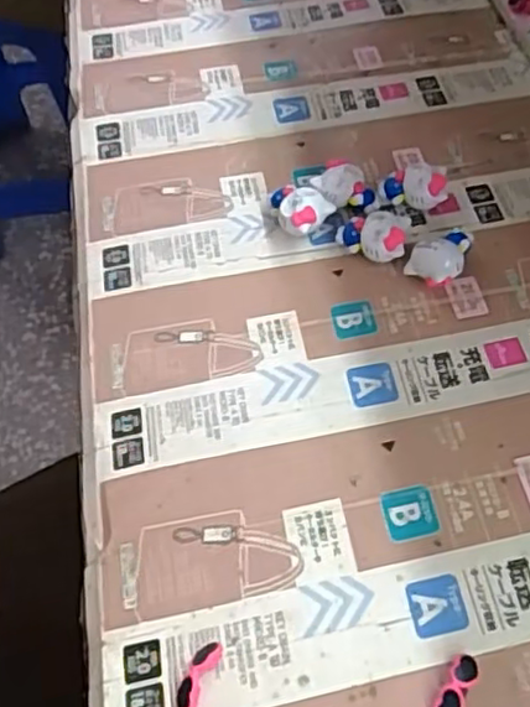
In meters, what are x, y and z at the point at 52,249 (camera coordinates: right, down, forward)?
(-0.381, -0.191, 1.427)

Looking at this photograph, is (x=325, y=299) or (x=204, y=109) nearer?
(x=325, y=299)

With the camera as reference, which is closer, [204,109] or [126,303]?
[126,303]

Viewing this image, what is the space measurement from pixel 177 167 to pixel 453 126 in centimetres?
16.0

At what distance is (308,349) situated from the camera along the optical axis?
35.2cm

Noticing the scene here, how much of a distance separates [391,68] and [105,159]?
181 millimetres

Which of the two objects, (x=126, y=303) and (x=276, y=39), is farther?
(x=276, y=39)

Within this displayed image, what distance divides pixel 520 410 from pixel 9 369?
3.518 feet

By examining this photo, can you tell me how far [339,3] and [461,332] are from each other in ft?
0.927

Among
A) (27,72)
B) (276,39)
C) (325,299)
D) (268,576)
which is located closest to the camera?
(268,576)

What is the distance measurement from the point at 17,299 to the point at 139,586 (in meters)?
1.126

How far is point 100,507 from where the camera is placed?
0.320 meters

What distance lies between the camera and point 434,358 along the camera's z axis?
34.3cm

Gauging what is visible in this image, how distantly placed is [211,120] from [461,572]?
0.289 metres

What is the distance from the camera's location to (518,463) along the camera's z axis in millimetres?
312

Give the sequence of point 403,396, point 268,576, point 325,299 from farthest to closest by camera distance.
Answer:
point 325,299, point 403,396, point 268,576

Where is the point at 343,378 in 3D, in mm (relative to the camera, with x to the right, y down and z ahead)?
(35, 11, 340)

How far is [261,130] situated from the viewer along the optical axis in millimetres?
442

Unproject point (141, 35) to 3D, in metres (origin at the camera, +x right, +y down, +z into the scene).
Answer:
(-0.081, -0.211, 0.506)

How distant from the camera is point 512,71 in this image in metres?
0.454

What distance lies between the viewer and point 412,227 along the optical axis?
383mm

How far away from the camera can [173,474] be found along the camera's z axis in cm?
32.3

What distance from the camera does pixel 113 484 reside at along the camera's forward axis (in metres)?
0.323
